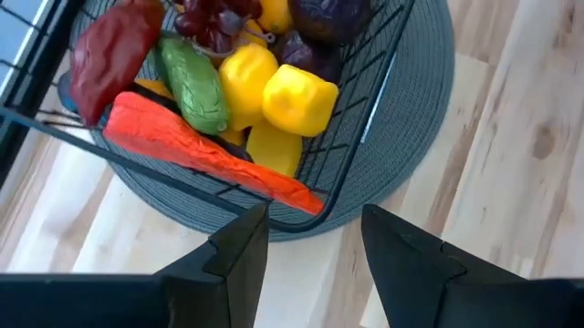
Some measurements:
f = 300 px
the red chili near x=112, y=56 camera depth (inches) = 7
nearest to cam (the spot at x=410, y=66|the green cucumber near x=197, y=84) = green cucumber near x=197, y=84
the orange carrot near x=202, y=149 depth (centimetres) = 17
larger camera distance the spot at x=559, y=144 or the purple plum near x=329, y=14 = spot at x=559, y=144
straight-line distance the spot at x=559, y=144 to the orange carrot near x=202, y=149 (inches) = 13
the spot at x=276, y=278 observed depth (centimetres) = 27
